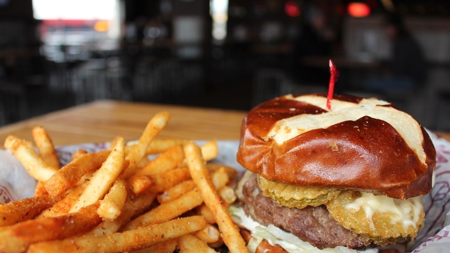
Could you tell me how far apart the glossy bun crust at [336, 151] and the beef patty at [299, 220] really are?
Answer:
2.0 in
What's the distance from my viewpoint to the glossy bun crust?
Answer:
13.2 in.
